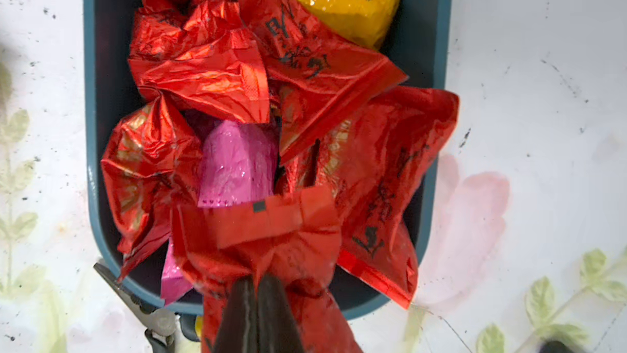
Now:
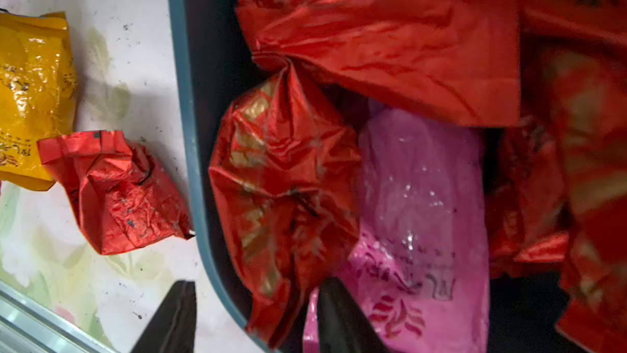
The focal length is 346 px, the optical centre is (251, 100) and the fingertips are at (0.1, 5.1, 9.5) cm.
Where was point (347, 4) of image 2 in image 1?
[191, 61]
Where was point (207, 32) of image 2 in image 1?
[107, 71]
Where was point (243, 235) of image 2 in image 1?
[122, 200]
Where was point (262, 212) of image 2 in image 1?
[136, 187]
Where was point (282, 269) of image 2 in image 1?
[145, 210]
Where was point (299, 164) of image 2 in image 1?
[163, 159]
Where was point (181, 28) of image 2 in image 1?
[91, 65]
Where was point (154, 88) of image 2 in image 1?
[53, 114]
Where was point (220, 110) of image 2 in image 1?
[113, 124]
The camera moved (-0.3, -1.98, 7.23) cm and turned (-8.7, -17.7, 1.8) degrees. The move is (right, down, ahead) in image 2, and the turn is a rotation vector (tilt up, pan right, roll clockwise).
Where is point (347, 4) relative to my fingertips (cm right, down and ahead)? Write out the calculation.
Match in image 1: (191, 61)
Lens distortion: small
Corrected for the turn = (191, 61) rotated by (8.7, 17.7, -1.8) degrees = (297, 7)
Disparity in x = 297 - 347 = -50 px
Pixels from centre = 297 - 251 = 46 px
Depth = (focal length * move right - pixels from centre * move ahead) / disparity = (346 * (-0.3) - 46 * 7.23) / (-50) = (-103.8 - 332.58) / (-50) = -436.38 / (-50) = 8.7 cm
Right of the camera ≈ 2.4 cm
Down from the camera ≈ -2.2 cm
Offset = (right, down, depth) - fingertips = (2.4, -2.2, 8.7) - (0.1, 5.1, 9.5) = (2.3, -7.3, -0.8) cm
Would closing now pinch that exact spot? no
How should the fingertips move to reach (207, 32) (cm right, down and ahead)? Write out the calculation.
Match in image 1: (107, 71)
Lens distortion: small, but non-square pixels can throw off triangulation
Depth by eye ≈ 11.2 cm
Right of the camera ≈ -1.4 cm
Down from the camera ≈ -2.0 cm
Offset = (right, down, depth) - fingertips = (-1.4, -2.0, 11.2) - (0.1, 5.1, 9.5) = (-1.5, -7.1, 1.7) cm
Would closing now pinch that exact spot? no
